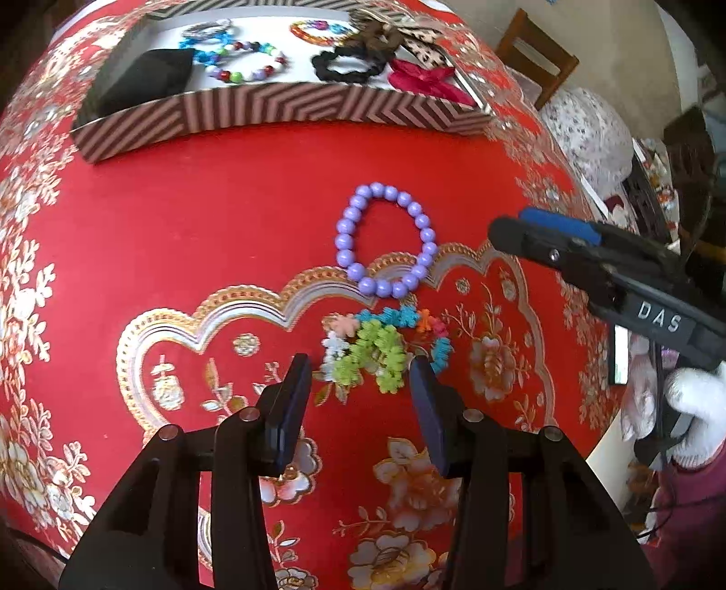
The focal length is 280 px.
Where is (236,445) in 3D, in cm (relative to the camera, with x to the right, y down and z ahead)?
(-3.3, 4.0, 6.3)

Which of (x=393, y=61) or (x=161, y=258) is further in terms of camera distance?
(x=393, y=61)

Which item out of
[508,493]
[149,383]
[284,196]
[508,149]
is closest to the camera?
[508,493]

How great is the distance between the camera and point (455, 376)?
0.159m

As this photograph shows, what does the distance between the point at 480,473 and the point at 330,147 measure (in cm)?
18.7

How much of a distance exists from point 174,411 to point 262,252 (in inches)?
3.65

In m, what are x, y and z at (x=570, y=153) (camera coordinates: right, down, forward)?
(1.010, -0.691, 0.919)

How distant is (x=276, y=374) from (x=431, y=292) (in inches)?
3.95

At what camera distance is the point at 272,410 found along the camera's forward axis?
0.080m

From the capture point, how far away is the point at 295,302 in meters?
0.137

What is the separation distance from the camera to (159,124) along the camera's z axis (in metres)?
0.110

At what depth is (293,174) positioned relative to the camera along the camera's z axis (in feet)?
0.499

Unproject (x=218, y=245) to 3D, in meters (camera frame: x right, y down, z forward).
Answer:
(-0.072, -0.027, 0.129)

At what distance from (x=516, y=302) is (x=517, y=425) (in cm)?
9.4

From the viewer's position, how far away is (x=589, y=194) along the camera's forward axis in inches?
38.21

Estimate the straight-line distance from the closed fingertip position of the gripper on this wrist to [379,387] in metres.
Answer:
0.018

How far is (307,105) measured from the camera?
146 mm

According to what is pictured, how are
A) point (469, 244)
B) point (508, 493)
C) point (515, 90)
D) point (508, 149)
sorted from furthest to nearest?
point (515, 90)
point (508, 149)
point (469, 244)
point (508, 493)

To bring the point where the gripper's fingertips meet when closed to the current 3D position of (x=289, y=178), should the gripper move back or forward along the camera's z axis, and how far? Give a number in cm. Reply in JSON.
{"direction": "forward", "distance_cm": 2.0}

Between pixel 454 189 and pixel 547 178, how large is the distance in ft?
0.630

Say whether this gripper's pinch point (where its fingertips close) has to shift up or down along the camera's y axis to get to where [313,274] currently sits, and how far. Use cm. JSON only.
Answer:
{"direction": "up", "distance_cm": 4.7}

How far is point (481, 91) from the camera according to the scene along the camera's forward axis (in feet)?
0.911

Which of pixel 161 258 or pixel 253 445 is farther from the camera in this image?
pixel 161 258

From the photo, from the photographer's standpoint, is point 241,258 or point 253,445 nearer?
point 253,445

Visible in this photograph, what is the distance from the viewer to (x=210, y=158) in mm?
136

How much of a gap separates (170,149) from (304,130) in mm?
91

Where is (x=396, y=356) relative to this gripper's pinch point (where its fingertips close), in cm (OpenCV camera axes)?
(1.8, -0.7, 0.2)
